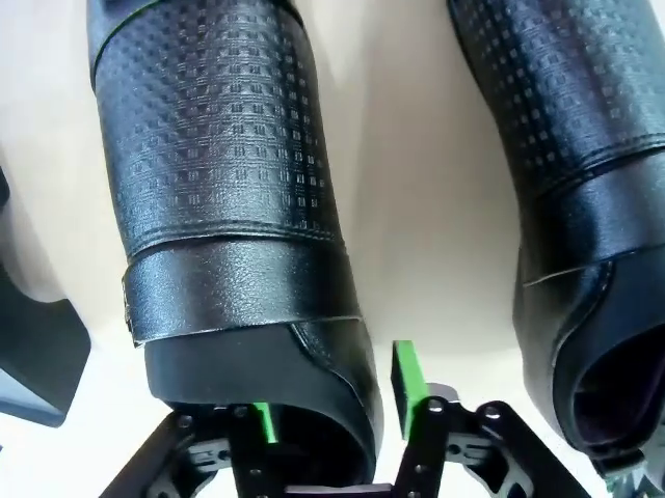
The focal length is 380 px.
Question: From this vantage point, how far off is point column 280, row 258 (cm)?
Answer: About 10.0cm.

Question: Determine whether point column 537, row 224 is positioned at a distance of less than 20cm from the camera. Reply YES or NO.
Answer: YES.

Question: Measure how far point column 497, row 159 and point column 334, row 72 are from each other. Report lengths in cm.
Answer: About 7.8cm.

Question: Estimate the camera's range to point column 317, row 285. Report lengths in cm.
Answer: About 10.6cm.

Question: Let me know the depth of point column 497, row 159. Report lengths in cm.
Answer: About 14.9cm.

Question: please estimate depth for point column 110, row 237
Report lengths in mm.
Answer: About 179mm.

